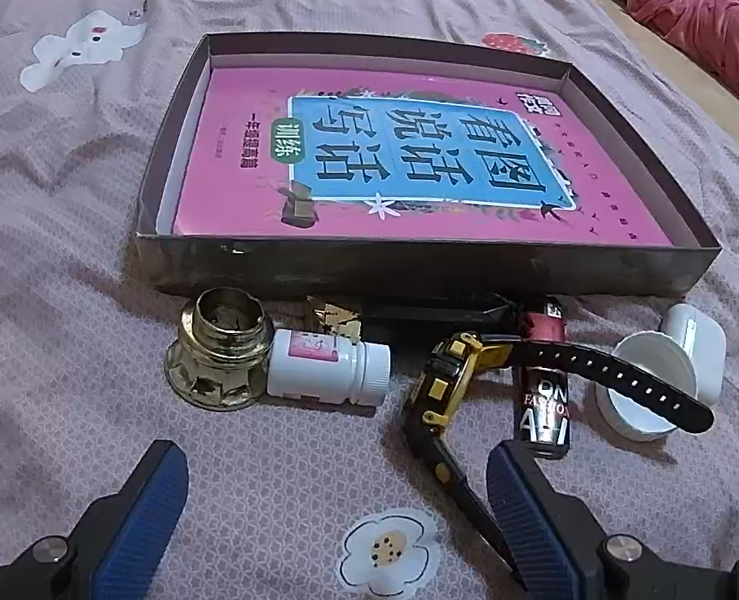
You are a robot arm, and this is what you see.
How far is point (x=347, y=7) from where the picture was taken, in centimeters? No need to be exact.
45
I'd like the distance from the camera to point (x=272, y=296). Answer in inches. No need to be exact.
8
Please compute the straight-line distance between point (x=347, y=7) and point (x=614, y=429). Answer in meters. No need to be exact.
0.45
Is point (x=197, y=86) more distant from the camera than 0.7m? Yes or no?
No
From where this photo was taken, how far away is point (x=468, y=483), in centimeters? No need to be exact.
18
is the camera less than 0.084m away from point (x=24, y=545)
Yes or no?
No
